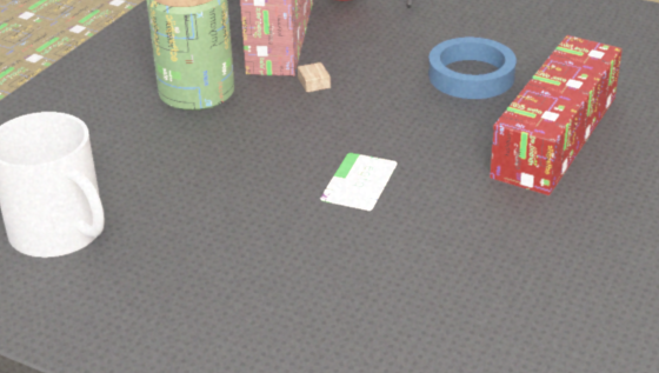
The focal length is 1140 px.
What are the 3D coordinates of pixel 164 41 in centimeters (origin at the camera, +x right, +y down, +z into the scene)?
(-17.8, -15.6, 122.6)

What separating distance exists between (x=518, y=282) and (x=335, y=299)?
16.7 cm

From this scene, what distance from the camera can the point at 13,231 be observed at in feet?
3.52

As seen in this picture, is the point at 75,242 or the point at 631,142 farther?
the point at 631,142

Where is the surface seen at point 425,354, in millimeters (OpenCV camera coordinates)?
(81, 142, 960)

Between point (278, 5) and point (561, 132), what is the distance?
366 mm

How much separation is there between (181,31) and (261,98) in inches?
5.24

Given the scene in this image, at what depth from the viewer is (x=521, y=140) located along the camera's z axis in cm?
111.4

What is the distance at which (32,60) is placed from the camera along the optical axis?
2.74m

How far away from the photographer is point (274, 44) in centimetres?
131.0

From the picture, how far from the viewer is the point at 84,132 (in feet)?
3.51

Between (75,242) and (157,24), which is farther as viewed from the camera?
(157,24)

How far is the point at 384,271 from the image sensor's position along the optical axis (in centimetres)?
104.8

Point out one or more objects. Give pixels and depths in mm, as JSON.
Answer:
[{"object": "mug", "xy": [48, 192], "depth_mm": 1035}, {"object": "box", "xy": [554, 114], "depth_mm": 1133}, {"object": "jar", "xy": [191, 35], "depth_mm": 1214}, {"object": "card", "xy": [359, 181], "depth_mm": 1160}]

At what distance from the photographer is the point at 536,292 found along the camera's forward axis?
1.02m

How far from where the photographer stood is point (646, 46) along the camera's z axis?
1.37 meters

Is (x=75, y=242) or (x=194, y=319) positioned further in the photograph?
(x=75, y=242)

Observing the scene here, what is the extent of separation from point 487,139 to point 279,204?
24.5 cm
